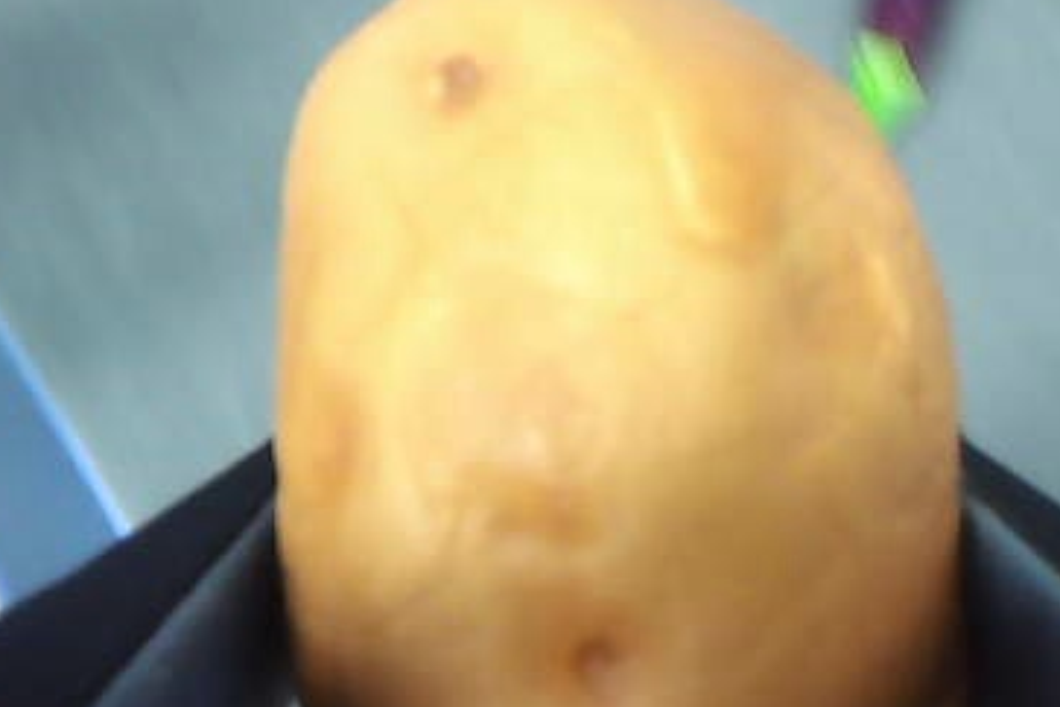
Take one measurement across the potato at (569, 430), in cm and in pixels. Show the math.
True size ≈ 5.2 cm
Endpoints: (278, 430), (956, 430)
Apparent size = 956 - 278 = 678 px
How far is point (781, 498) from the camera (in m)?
0.088
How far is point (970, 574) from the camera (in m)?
0.114
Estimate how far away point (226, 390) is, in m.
0.493
